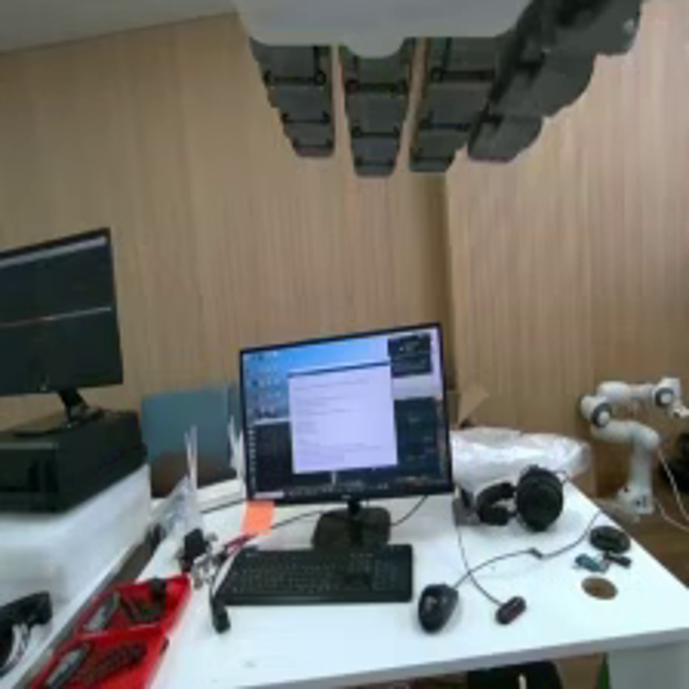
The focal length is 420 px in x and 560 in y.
Suppose the camera sits at the origin with axes x forward, y left, z up. Where, in metres, is the monitor?
Answer: 1.100, 0.000, -0.150
